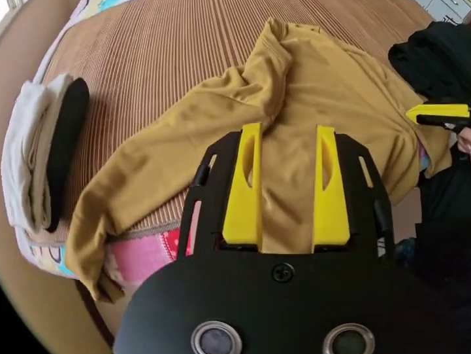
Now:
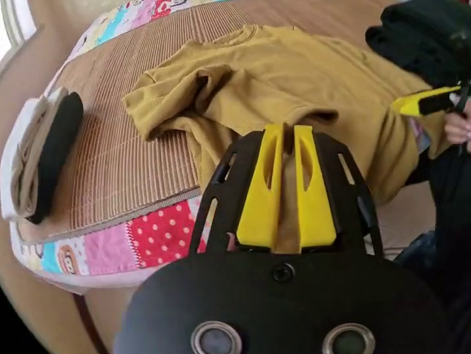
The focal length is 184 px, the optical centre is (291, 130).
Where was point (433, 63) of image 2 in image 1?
[445, 94]
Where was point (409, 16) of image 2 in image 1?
[437, 46]
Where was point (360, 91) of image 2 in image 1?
[378, 115]
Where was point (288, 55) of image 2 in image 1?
[316, 64]
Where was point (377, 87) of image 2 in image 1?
[394, 112]
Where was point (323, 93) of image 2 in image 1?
[347, 114]
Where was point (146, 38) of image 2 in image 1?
[157, 10]
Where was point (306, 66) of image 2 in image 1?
[333, 80]
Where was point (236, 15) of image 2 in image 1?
out of view
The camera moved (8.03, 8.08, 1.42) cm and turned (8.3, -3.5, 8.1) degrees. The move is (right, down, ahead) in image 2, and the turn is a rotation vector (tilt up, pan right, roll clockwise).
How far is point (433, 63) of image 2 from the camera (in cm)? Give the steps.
Same point in image 1: (445, 94)
Lens distortion: too large to triangulate
Estimated depth: about 44.1 cm
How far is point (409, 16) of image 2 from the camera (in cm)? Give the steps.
Same point in image 1: (437, 46)
Lens distortion: too large to triangulate
Estimated depth: about 41.8 cm
